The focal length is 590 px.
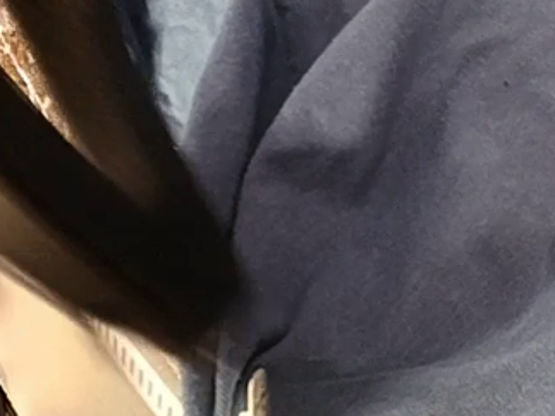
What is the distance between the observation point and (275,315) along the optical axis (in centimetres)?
19.1

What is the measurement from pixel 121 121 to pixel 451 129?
0.114 meters

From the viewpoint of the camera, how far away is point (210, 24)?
8.93 inches

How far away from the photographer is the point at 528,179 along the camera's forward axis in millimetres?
147

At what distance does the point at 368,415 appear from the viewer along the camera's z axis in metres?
0.182

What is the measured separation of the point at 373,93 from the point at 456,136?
26 millimetres

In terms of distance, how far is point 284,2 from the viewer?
0.200 m

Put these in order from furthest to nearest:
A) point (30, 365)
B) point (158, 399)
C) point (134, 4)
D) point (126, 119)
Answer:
point (30, 365), point (158, 399), point (134, 4), point (126, 119)

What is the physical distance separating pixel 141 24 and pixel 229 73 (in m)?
0.094

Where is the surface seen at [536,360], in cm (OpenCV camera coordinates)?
(7.3, 4.3, 15.2)

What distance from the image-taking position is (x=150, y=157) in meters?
0.069

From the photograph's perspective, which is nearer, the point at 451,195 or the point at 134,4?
the point at 451,195

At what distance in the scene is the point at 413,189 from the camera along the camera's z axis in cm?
16.9

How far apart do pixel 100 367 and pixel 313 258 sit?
0.292 m

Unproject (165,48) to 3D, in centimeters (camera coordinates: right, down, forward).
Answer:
(-5.0, -7.2, 25.6)

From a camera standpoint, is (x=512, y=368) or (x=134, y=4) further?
(x=134, y=4)

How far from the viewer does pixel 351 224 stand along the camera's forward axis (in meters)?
0.180
